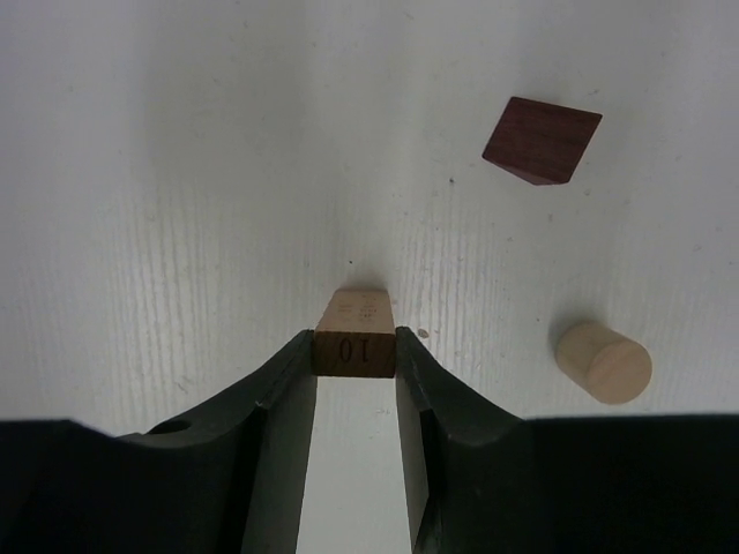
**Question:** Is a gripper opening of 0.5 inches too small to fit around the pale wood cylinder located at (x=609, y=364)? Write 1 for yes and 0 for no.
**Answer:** 1

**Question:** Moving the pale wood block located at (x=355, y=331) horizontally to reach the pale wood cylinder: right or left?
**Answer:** Right.

